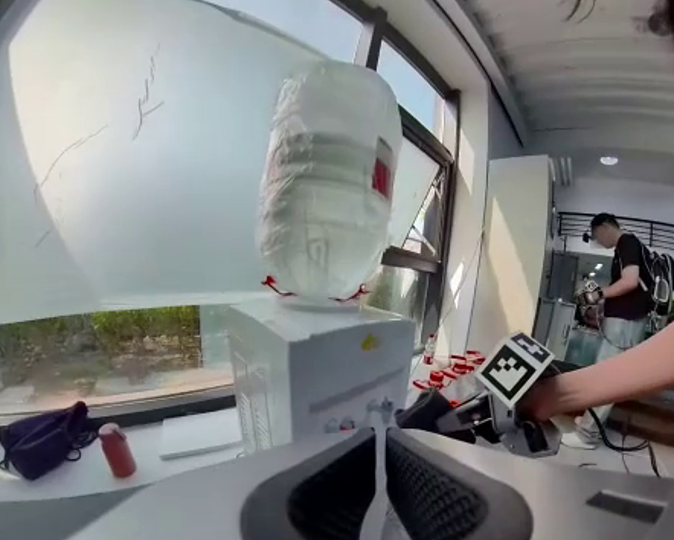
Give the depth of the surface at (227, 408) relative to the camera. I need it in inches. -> about 30.4 in
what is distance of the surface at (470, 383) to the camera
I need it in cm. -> about 98.5 cm
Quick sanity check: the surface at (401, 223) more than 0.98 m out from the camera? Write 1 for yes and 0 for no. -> 1
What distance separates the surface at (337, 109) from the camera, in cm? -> about 36.7 cm
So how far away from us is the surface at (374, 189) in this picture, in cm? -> about 39.6 cm
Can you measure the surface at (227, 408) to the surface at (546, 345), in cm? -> about 195.1 cm
